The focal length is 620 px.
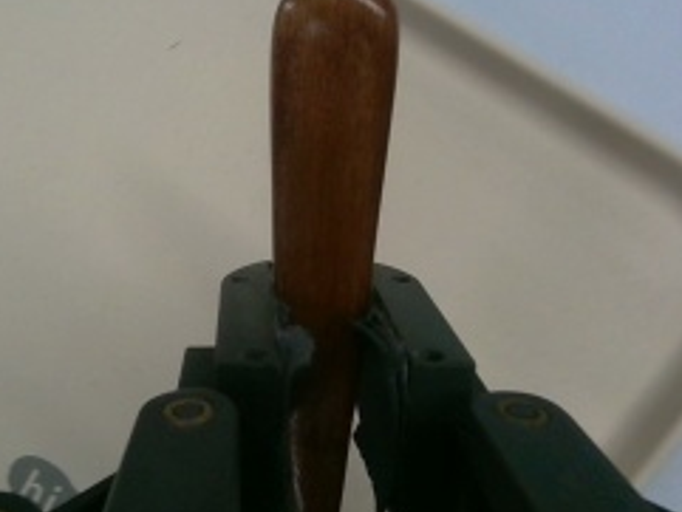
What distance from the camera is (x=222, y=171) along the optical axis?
188 millimetres

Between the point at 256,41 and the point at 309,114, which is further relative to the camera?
the point at 256,41

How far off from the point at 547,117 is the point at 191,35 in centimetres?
11.2

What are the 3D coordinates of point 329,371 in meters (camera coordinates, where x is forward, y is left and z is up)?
(0.094, 0.002, -0.018)

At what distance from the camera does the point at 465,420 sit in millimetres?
77

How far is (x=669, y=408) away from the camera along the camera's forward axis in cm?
16.2

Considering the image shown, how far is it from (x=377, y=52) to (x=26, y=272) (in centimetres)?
15.1

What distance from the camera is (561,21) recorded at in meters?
0.193

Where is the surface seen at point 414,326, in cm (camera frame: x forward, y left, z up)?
(8.7, -1.0, -1.0)

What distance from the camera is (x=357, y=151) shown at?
8.4cm

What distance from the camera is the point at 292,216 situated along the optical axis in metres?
0.087

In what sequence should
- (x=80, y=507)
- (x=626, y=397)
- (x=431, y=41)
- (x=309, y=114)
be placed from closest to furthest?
(x=80, y=507), (x=309, y=114), (x=626, y=397), (x=431, y=41)

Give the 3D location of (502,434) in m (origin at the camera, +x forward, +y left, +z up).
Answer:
(0.070, -0.018, -0.020)

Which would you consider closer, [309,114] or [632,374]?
[309,114]

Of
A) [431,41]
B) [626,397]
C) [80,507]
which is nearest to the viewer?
[80,507]

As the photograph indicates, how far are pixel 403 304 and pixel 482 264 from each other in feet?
0.291

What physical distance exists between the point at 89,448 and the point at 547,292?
0.453 ft

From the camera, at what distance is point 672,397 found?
16.3 centimetres

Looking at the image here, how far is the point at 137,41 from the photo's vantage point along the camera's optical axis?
199mm

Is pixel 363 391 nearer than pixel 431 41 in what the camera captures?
Yes

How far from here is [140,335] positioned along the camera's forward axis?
17.9cm

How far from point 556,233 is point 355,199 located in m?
0.107
